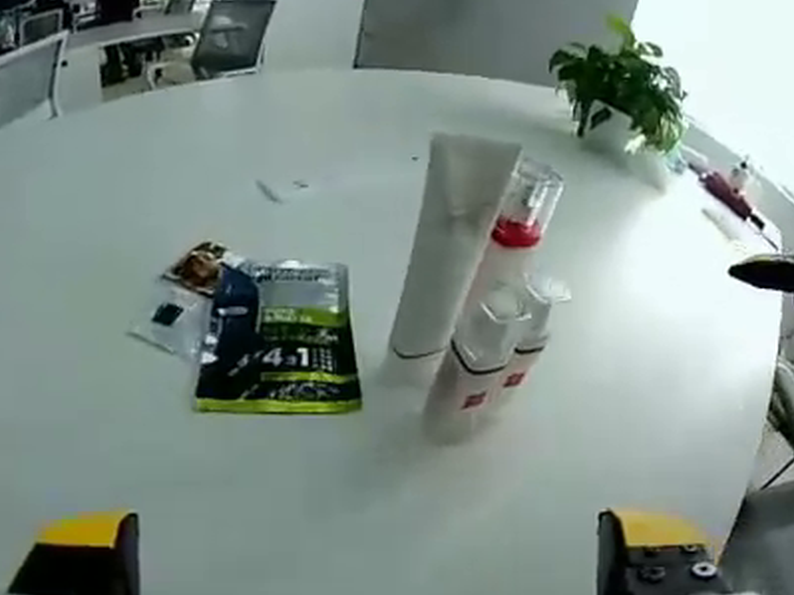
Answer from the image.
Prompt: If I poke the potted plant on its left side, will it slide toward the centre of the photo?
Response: No

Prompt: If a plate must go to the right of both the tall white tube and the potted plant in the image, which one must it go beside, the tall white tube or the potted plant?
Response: The potted plant

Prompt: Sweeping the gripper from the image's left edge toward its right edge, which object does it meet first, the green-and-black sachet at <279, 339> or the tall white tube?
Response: The green-and-black sachet

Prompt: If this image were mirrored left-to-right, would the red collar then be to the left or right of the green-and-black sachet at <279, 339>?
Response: Left

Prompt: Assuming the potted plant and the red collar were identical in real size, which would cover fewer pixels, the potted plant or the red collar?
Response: The potted plant

